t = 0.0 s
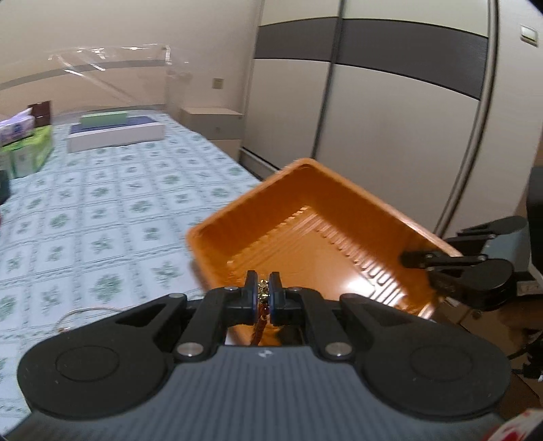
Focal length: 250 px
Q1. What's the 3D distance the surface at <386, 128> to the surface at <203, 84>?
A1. approx 144.0 cm

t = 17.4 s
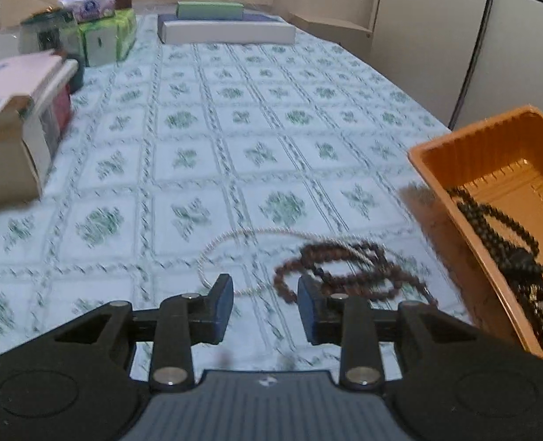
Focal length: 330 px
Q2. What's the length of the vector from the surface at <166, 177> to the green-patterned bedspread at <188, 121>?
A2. The distance is about 13.2 cm.

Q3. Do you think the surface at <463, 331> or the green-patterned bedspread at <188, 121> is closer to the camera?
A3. The surface at <463, 331>.

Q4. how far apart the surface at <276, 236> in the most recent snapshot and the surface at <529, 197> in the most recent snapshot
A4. I'd say 29.8 cm.

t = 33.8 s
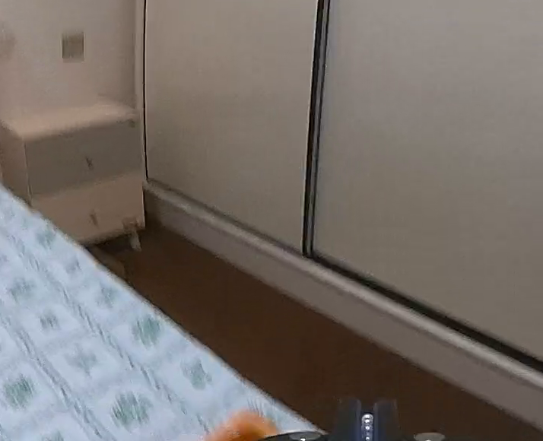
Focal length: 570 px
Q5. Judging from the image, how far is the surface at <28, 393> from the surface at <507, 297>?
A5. Roughly 105.4 cm in a straight line.

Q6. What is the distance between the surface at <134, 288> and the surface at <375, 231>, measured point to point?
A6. That's roughly 78.5 cm.

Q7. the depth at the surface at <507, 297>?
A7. I'd estimate 122.3 cm.

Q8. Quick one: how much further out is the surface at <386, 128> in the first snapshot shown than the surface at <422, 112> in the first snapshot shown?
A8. I'd say 18.4 cm.

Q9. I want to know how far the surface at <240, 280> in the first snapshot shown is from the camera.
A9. The camera is 32.7 cm from the surface at <240, 280> in the first snapshot shown.

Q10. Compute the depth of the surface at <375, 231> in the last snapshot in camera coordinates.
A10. It's about 146.1 cm away.

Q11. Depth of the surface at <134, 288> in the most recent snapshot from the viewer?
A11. The camera is 175.2 cm from the surface at <134, 288> in the most recent snapshot.

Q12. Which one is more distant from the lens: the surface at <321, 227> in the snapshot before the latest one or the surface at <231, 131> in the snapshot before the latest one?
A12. The surface at <231, 131> in the snapshot before the latest one, by depth.

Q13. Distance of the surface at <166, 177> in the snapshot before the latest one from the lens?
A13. 32.9 cm or so.

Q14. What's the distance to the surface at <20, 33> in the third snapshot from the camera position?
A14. About 173.3 cm.

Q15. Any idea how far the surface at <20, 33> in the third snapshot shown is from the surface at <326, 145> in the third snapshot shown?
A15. Approximately 113.0 cm.

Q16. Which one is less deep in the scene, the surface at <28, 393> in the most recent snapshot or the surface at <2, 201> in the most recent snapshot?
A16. I'd say the surface at <28, 393> in the most recent snapshot.

